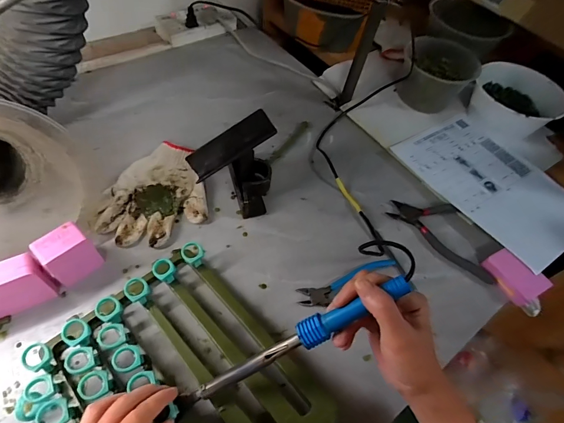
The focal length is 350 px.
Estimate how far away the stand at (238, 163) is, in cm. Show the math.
Opposite edges: (196, 182), (276, 129)
Real size ≈ 14.2 cm
Apparent size = √((276 - 196)² + (182 - 129)²) = 96 px
Distance = focal length × real size / apparent size = 350 × 14.2 / 96 = 51.8 cm
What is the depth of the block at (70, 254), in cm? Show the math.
Opposite edges: (51, 231), (82, 279)
Real size ≈ 7.2 cm
Apparent size = √((82 - 51)² + (279 - 231)²) = 57 px
Distance = focal length × real size / apparent size = 350 × 7.2 / 57 = 44.2 cm
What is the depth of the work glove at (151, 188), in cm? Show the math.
Opposite edges: (95, 216), (207, 216)
Real size ≈ 17.1 cm
Apparent size = 207 - 95 = 112 px
Distance = focal length × real size / apparent size = 350 × 17.1 / 112 = 53.4 cm
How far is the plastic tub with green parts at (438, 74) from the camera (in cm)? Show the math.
Opposite edges: (454, 41), (425, 113)
Real size ≈ 15.9 cm
Apparent size = √((454 - 425)² + (113 - 41)²) = 78 px
Distance = focal length × real size / apparent size = 350 × 15.9 / 78 = 71.3 cm
